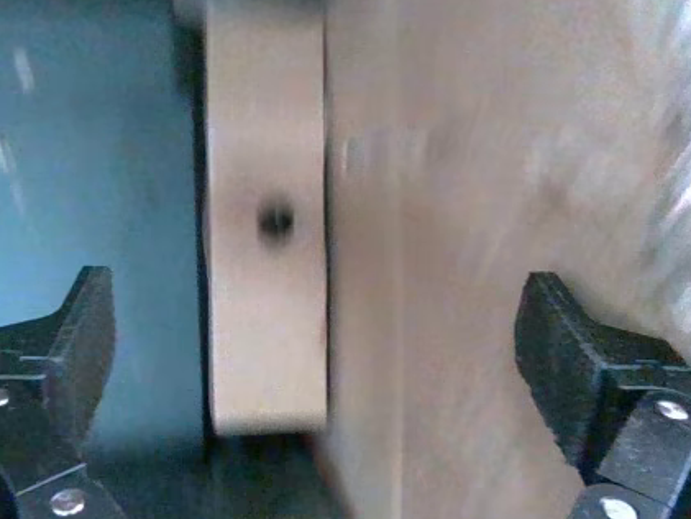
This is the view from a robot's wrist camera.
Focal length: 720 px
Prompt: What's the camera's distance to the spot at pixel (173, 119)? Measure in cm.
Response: Estimated at 33.6 cm.

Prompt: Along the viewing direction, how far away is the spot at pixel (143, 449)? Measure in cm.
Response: About 34.9 cm from the camera.

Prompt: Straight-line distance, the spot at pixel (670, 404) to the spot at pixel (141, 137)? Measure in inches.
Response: That's roughly 10.9 in.

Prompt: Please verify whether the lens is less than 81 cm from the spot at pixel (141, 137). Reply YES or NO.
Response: YES

